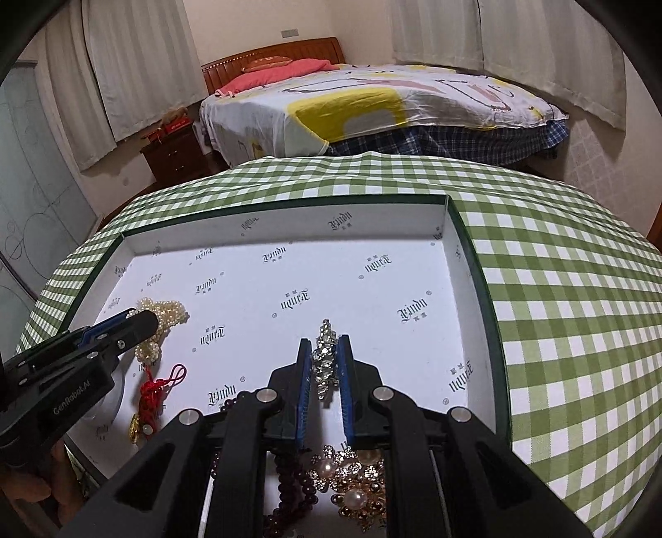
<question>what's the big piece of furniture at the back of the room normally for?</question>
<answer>It's a bed, used for sleeping.</answer>
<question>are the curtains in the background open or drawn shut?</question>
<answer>The curtains look drawn shut.</answer>
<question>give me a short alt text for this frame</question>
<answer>Gripper holding sparkly jewelry over a box</answer>
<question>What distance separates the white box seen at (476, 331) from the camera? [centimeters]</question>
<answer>10.5</answer>
